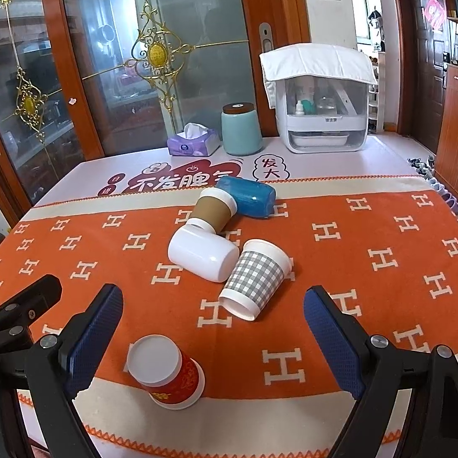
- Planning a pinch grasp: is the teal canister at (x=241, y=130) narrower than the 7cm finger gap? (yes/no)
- No
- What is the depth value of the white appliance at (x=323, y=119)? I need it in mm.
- 598mm
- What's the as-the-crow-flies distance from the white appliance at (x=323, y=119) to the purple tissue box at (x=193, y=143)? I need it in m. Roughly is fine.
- 0.39m
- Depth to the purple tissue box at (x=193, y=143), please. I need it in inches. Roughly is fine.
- 29in
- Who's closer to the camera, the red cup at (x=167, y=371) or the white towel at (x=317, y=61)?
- The red cup
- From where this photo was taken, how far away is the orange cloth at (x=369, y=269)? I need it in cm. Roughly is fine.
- 34cm
